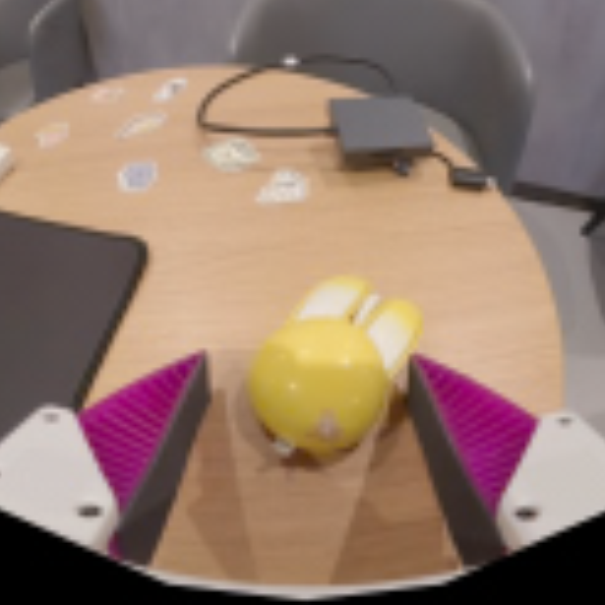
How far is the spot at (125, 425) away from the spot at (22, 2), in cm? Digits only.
186.7
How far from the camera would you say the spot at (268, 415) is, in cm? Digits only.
17.0
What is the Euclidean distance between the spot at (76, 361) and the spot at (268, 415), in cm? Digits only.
11.4
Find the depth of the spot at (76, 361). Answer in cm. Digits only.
20.9
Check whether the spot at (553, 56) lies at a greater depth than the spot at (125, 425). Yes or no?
Yes
